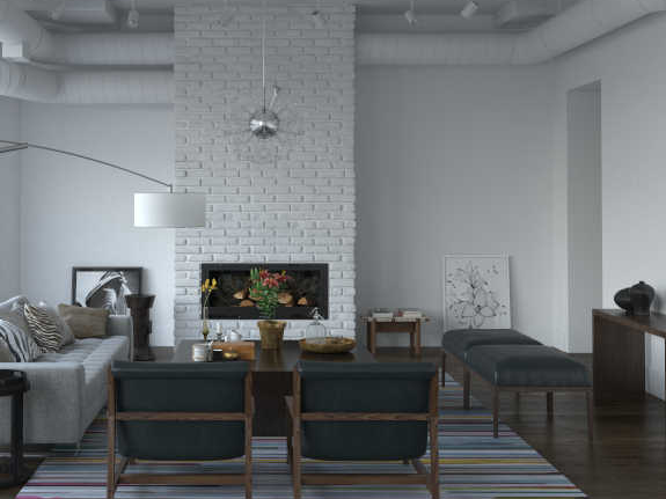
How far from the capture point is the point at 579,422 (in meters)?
6.85

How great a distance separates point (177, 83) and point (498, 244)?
11.4 feet

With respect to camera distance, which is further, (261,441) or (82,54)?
(82,54)

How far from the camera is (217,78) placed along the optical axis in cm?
928

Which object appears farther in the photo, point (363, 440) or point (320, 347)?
point (320, 347)

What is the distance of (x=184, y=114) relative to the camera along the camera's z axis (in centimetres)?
927

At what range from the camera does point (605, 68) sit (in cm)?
869

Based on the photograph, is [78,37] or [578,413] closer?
[578,413]

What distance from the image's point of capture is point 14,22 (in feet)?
24.9

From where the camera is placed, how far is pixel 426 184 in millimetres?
10088

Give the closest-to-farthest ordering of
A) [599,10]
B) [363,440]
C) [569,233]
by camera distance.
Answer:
[363,440]
[599,10]
[569,233]

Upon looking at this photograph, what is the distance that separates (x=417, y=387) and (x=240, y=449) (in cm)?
87

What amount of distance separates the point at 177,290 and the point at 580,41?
4.09 metres

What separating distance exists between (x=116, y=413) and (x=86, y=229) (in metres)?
5.43

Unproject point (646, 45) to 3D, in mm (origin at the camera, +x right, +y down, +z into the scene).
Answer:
(2329, -1524, 7799)

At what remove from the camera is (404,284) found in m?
10.1

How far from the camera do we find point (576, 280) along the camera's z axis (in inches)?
388

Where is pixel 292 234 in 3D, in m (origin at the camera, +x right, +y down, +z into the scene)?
(-0.37, -0.14, 9.41)

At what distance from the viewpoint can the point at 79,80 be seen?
9.29 meters

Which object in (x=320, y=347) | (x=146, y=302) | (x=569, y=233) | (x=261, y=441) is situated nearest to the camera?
(x=261, y=441)

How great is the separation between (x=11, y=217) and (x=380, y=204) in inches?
140

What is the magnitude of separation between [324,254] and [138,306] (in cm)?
176

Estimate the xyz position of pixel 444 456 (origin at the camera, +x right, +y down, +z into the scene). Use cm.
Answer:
(60, 114, 583)
